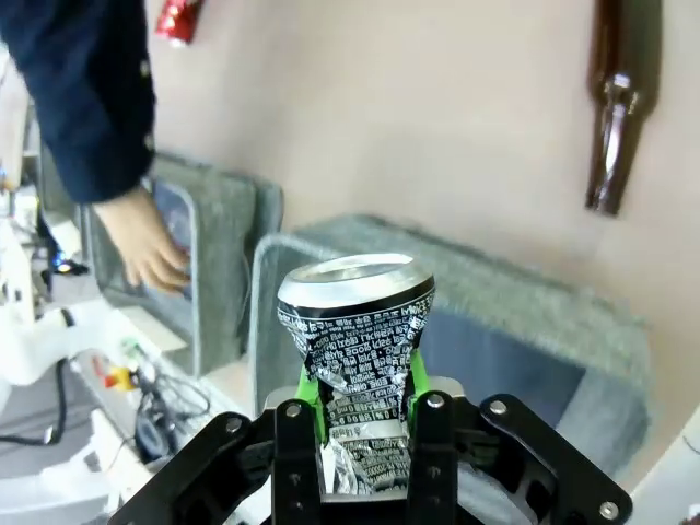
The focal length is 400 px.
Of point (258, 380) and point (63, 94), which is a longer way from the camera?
Point (258, 380), by depth.
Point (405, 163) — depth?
Its depth is about 30.1 centimeters.
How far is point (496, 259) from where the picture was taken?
Maybe 27.2 centimeters.
